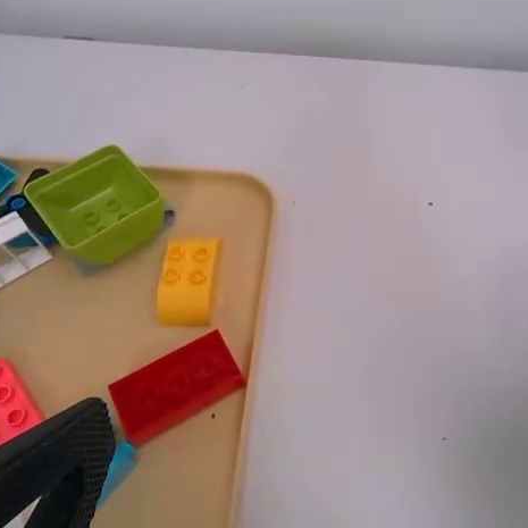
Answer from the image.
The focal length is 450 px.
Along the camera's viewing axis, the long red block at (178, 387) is 24 centimetres out.
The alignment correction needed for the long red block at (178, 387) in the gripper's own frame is 8 centimetres to the left and 9 centimetres down.
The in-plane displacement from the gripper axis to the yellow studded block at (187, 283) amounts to 8 centimetres to the left and 6 centimetres down.
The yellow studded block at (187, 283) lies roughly 20 centimetres from the fingertips.
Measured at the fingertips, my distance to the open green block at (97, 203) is 27 centimetres.
